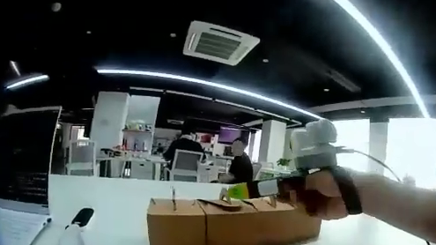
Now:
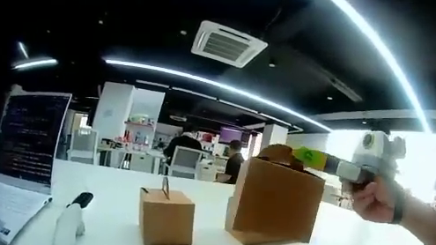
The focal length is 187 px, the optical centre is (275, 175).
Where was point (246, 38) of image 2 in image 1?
[237, 35]
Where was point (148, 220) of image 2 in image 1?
[154, 234]
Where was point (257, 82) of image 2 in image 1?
[252, 79]
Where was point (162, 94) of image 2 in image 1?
[157, 99]
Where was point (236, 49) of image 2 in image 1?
[228, 47]
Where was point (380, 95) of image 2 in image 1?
[377, 83]
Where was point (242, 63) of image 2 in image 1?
[236, 60]
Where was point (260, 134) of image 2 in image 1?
[259, 131]
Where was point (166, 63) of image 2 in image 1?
[159, 67]
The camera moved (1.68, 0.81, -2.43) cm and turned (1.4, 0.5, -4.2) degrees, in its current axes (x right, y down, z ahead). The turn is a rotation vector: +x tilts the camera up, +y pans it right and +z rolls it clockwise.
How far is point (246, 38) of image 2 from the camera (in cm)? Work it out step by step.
Same point in image 1: (237, 35)
Lens distortion: too large to triangulate
Depth by eye ≈ 186.2 cm
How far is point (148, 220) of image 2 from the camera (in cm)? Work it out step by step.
Same point in image 1: (154, 234)
Lens distortion: too large to triangulate
Depth by eye ≈ 24.5 cm
